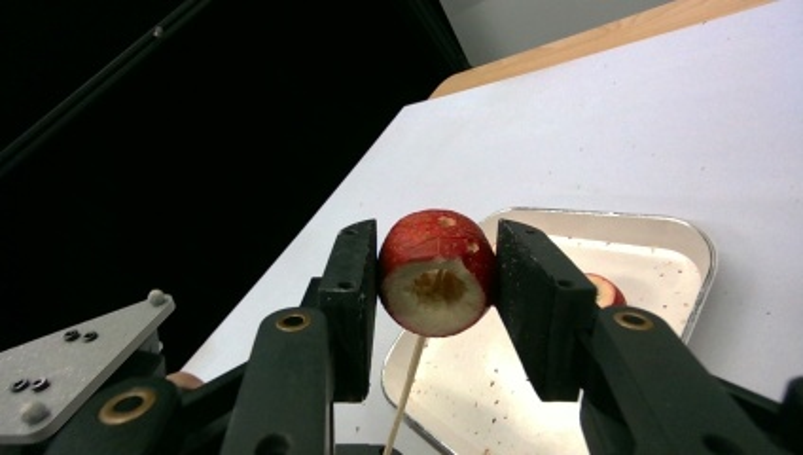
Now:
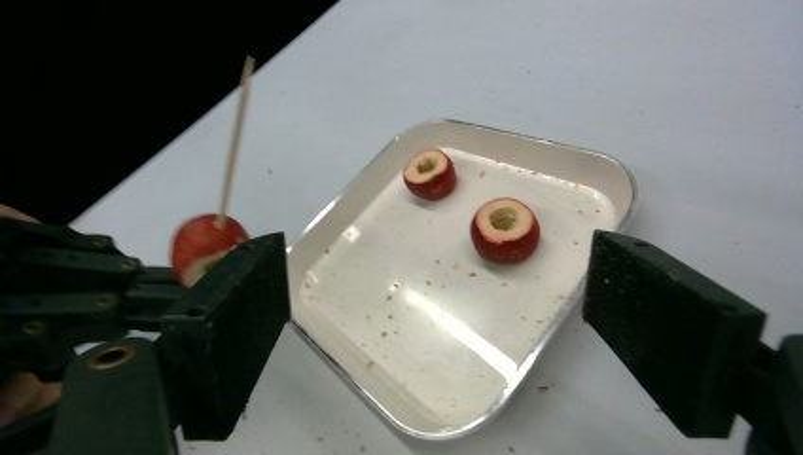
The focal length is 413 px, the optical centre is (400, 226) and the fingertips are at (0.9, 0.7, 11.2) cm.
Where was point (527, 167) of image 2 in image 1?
[600, 239]
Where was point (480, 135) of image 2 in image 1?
[547, 217]
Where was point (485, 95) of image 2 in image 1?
[544, 178]
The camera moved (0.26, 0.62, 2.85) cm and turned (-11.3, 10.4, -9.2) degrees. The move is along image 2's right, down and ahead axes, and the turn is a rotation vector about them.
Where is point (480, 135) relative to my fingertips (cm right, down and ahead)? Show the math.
Match in image 1: (547, 217)
Lens distortion: small
Without the rotation = (547, 217) rotated by (11.3, -10.4, 9.2) degrees = (475, 154)
Disparity in y = 154 − 135 = 19 px
Pixels from centre = 154 − 226 = -72 px
Depth = (focal length × move down − pixels from centre × move ahead) / disparity = (413 × 0.62 − (-72) × 2.85) / 19 = (256.06 − (-205.2)) / 19 = 461.26 / 19 = 24.3 cm
Right of the camera = (x − centre x) × depth / focal length = (480 − 400) × 24.3 / 413 = 4.7 cm
Down from the camera = (y − centre y) × depth / focal length = (135 − 226) × 24.3 / 413 = -5.4 cm
From the fingertips = (right, down, depth) − fingertips = (4.7, -5.4, 24.3) − (0.9, 0.7, 11.2) = (3.8, -6.1, 13.1) cm
Between the fingers? no
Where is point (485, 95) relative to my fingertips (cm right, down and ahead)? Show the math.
Match in image 1: (544, 178)
Lens distortion: small
Without the rotation = (544, 178) rotated by (11.3, -10.4, 9.2) degrees = (480, 115)
Disparity in y = 115 − 95 = 20 px
Pixels from centre = 115 − 226 = -111 px
Depth = (focal length × move down − pixels from centre × move ahead) / disparity = (413 × 0.62 − (-111) × 2.85) / 20 = (256.06 − (-316.35)) / 20 = 572.41 / 20 = 28.6 cm
Right of the camera = (x − centre x) × depth / focal length = (485 − 400) × 28.6 / 413 = 5.9 cm
Down from the camera = (y − centre y) × depth / focal length = (95 − 226) × 28.6 / 413 = -9.1 cm
From the fingertips = (right, down, depth) − fingertips = (5.9, -9.1, 28.6) − (0.9, 0.7, 11.2) = (5.0, -9.8, 17.4) cm
Between the fingers? no
